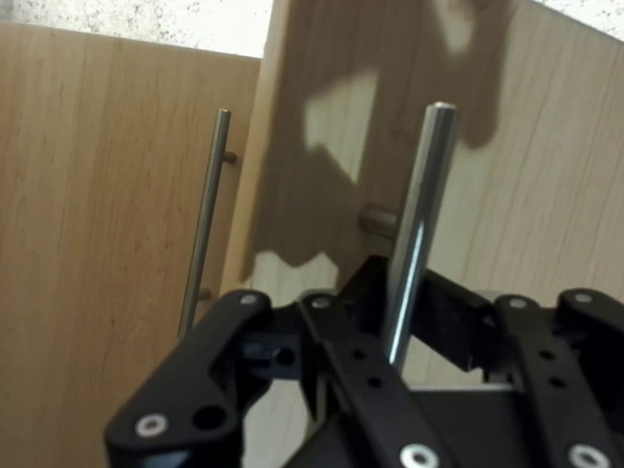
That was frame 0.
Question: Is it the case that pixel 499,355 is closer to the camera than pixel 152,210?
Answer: yes

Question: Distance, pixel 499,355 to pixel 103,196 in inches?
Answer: ~17.8 in

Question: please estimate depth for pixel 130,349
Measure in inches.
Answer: That's 18.9 in.

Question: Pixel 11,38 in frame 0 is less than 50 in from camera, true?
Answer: yes

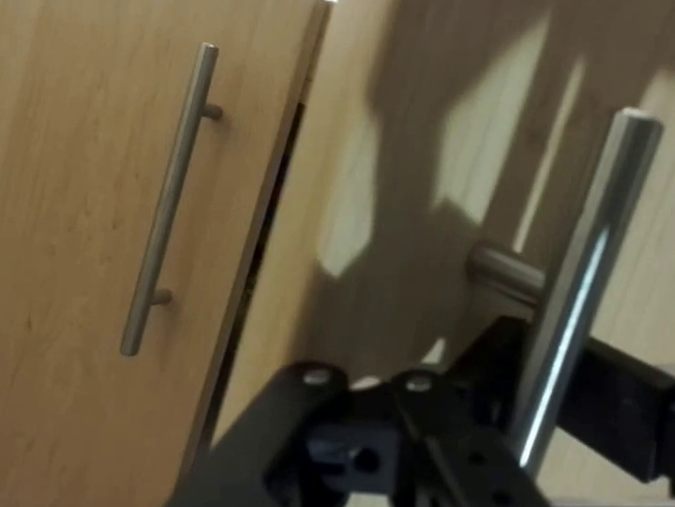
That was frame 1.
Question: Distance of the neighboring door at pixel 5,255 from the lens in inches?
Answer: The neighboring door at pixel 5,255 sits about 20.6 in away.

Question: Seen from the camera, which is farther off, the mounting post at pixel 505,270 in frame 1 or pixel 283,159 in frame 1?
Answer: Pixel 283,159 in frame 1 is farther.

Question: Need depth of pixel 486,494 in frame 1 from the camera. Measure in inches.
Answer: It's about 3.4 in away.

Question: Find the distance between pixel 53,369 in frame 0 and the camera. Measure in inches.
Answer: 20.2 in from the camera.

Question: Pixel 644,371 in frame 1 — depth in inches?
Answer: It's 4.9 in away.

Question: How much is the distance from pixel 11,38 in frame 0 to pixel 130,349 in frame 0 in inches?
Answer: 13.5 in or so.

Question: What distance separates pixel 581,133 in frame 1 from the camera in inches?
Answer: The camera is 6.6 in from pixel 581,133 in frame 1.

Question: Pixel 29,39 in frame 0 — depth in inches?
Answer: Roughly 18.9 in.

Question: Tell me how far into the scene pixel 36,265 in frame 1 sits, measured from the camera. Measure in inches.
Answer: 20.3 in, roughly.

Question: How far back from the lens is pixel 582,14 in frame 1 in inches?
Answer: 6.1 in or so.

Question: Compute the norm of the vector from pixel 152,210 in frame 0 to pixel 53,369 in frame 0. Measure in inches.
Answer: Close to 8.6 in.

